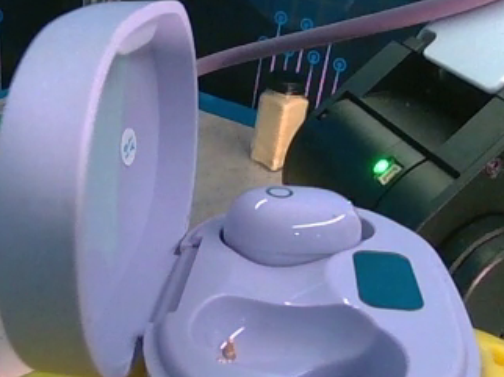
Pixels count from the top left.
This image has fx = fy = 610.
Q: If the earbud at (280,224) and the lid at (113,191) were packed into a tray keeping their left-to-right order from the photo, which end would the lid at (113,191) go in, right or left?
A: Left
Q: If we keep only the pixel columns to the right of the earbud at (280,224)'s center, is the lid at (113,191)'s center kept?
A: No
